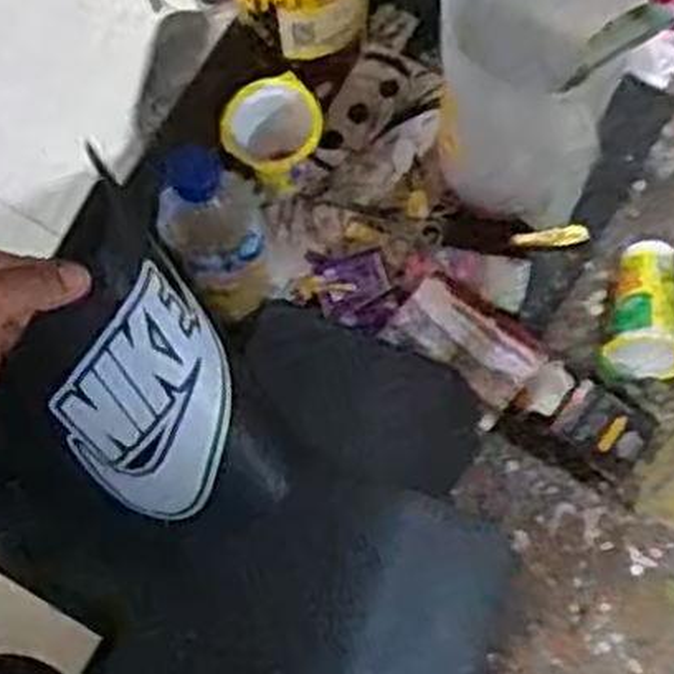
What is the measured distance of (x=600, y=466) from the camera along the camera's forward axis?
0.827 meters

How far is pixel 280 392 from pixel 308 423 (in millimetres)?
32

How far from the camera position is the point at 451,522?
0.816m

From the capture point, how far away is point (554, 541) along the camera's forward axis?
82.2 cm

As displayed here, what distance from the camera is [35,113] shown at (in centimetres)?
161.3

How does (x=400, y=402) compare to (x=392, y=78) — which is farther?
(x=392, y=78)

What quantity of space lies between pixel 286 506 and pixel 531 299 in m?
0.261

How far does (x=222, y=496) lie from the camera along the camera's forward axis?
815 mm

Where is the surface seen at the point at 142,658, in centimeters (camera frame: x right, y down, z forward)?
(-14.5, 24.0, 77.4)

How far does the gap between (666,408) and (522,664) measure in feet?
0.770

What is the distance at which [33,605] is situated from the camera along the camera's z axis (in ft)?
4.639

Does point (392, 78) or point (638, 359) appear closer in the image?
point (638, 359)

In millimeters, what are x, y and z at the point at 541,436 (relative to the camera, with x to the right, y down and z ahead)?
(161, 80, 835)

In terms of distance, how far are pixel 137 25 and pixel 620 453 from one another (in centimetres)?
110.1

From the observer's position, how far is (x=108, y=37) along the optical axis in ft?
5.354

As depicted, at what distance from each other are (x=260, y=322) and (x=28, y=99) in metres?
0.936

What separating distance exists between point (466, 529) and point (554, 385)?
13.3 centimetres

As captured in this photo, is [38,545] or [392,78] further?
[392,78]

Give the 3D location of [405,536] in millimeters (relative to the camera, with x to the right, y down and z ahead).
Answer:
(53, 154, 808)

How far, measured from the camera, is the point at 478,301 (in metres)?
0.858

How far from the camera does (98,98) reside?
1.628 m
